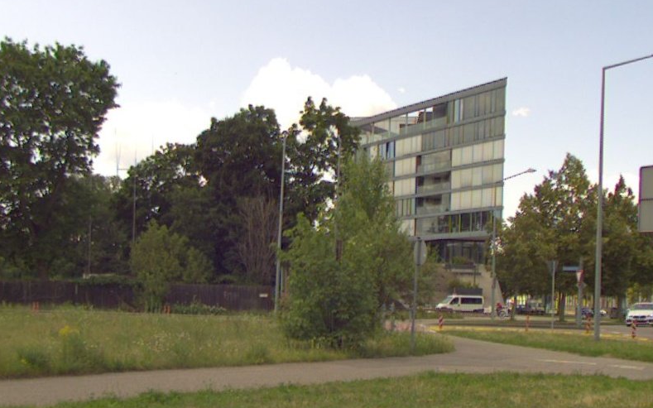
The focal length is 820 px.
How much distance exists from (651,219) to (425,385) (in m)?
9.61

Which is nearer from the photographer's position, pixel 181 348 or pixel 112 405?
pixel 112 405

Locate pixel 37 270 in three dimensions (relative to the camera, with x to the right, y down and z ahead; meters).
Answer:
(-23.28, 5.03, 64.19)

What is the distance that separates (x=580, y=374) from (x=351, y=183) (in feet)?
46.7

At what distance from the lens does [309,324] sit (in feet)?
61.3

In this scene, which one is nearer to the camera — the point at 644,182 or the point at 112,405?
the point at 112,405

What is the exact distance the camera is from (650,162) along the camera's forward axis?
20.7m

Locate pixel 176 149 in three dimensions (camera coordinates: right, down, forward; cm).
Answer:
(-1380, -485, 7553)

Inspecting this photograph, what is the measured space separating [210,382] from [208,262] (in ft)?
153

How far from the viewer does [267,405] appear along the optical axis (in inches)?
406

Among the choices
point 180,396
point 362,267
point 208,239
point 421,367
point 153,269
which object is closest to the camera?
point 180,396

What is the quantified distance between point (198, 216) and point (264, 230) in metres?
8.66

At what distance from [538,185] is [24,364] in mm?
62268

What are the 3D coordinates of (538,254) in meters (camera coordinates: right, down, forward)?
(16.11, 3.85, 65.14)

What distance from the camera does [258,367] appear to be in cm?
1525

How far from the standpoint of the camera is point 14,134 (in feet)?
187

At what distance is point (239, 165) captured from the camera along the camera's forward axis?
60799 mm

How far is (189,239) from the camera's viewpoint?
58.5 meters

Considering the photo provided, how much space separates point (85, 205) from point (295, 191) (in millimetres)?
18986

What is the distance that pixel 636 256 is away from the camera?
244 feet

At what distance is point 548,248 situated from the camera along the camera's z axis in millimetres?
62405

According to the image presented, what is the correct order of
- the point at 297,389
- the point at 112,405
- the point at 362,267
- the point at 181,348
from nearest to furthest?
the point at 112,405 < the point at 297,389 < the point at 181,348 < the point at 362,267

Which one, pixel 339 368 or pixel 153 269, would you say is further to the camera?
pixel 153 269
